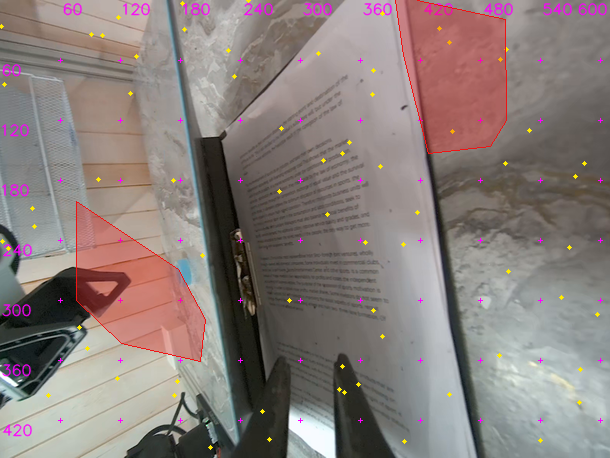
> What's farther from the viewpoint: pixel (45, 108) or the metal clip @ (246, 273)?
pixel (45, 108)
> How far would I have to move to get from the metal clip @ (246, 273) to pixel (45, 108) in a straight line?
~22 inches
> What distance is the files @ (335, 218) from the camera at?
~7 inches
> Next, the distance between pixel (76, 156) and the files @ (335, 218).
~25 inches
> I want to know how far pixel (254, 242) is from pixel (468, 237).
~8 inches
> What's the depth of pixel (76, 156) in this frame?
~21 inches
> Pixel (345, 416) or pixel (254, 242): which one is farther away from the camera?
pixel (254, 242)
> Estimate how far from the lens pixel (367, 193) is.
~6 inches
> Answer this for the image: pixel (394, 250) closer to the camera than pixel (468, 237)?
no
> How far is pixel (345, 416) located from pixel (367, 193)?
~5 inches
